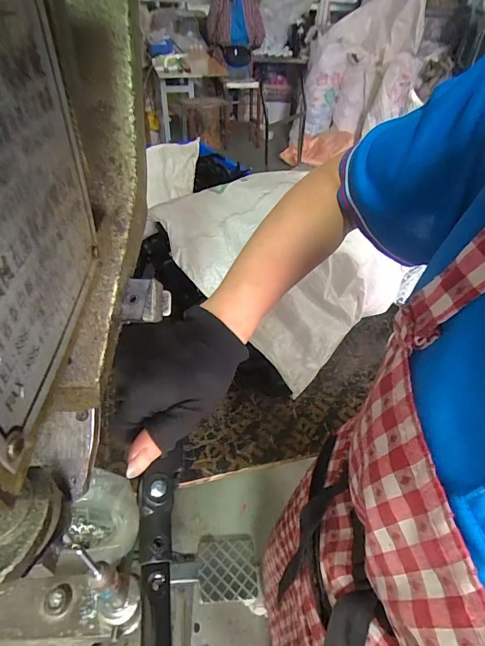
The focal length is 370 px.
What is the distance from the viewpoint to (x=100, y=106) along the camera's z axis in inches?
5.64

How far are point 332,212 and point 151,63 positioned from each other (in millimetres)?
2380

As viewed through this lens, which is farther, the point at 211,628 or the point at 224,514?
the point at 224,514

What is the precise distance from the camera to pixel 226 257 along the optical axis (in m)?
0.650

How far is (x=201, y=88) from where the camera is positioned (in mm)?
2402

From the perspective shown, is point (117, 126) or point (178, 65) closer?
point (117, 126)

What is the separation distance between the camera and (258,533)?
116.5 cm

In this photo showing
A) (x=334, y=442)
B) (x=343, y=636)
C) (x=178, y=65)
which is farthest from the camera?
(x=178, y=65)

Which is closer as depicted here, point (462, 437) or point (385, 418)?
point (462, 437)

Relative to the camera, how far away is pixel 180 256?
645mm

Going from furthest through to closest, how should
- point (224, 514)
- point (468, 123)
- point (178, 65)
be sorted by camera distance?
point (178, 65) > point (224, 514) > point (468, 123)

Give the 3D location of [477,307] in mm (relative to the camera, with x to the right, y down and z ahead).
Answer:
(113, -8, 177)

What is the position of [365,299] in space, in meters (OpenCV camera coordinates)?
(0.218, -0.041, 0.650)

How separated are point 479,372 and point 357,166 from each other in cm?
22.4

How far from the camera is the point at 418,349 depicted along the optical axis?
0.198m

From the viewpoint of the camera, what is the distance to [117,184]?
0.148 meters

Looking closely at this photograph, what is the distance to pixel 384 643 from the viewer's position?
27.7 cm

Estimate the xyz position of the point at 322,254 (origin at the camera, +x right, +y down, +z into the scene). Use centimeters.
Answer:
(7.8, -6.8, 36.1)

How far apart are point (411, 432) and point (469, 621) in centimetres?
7.2

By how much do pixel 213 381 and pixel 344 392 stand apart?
418 mm

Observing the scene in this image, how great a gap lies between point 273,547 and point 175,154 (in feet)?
3.796

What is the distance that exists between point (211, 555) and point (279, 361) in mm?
668

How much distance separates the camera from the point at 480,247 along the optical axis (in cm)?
18.6
